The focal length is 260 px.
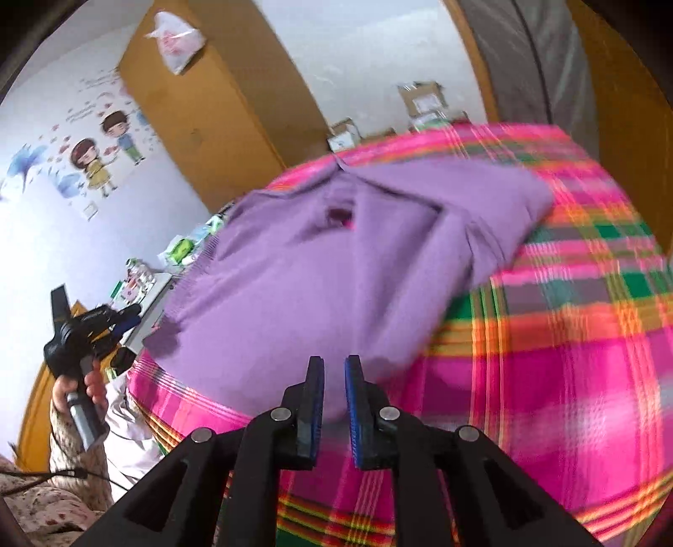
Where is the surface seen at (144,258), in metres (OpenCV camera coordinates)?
(-1.187, -0.224, 1.293)

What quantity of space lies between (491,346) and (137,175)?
185.5cm

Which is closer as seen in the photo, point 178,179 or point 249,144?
point 249,144

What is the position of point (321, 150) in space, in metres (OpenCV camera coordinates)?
(-0.073, -0.845, 1.351)

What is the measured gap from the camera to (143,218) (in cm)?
124.8

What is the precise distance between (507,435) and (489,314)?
0.274 ft

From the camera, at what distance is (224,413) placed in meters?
0.201

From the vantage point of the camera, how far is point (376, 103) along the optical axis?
3.742ft

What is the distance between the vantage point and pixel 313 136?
1287 millimetres

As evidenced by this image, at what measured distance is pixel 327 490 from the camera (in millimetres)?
127

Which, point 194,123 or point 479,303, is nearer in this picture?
point 479,303

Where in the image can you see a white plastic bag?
[176,40]

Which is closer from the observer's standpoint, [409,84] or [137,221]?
[409,84]

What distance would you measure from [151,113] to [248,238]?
1.587 m

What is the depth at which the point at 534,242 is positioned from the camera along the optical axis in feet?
0.559

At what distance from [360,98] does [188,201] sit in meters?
1.292

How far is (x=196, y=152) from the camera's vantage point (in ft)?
3.927

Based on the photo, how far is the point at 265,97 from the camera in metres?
0.966
